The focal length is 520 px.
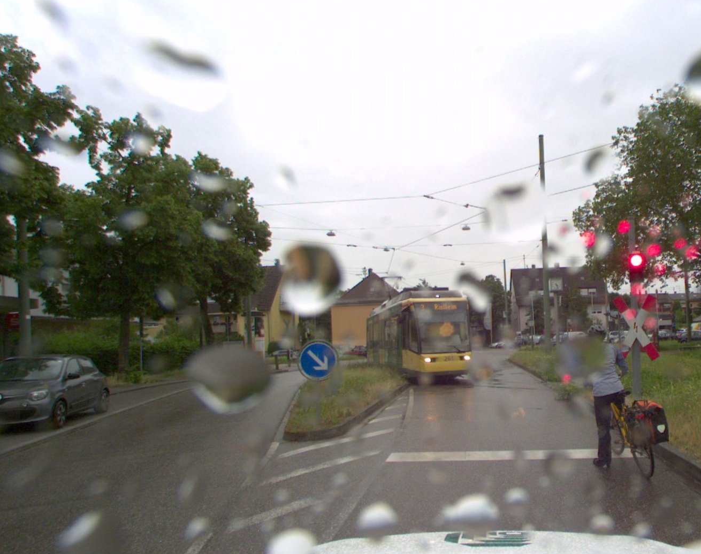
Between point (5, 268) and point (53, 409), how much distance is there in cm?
875

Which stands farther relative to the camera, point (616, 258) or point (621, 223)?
point (616, 258)

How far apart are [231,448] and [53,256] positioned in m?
20.1

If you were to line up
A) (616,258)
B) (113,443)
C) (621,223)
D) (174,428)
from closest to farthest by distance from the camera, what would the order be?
1. (113,443)
2. (174,428)
3. (621,223)
4. (616,258)

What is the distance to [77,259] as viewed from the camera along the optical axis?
78.2ft

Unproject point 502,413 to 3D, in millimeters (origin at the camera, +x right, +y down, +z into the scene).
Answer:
(2959, 2594, 9490)

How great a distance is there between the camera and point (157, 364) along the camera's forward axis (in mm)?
36030

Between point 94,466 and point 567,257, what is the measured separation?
8.31m

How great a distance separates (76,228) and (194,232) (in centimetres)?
444

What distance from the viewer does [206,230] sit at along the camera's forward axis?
25.8 meters

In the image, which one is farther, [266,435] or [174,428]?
[174,428]

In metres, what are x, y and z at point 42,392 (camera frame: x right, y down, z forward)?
(-6.09, 2.45, 12.49)

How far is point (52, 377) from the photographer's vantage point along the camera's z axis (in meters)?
13.5

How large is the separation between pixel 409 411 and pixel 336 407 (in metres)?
1.50

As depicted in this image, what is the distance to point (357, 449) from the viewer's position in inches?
344

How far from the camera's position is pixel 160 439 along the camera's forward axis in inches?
392

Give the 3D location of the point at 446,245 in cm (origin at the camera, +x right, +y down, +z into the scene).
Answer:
(461, -148, 2408)

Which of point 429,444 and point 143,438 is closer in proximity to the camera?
point 429,444

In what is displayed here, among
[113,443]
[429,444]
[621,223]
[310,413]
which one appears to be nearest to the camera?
[429,444]

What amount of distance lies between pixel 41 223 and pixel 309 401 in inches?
672

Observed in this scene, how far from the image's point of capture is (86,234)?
920 inches

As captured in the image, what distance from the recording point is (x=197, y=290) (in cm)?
2989

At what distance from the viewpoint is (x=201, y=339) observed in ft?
120
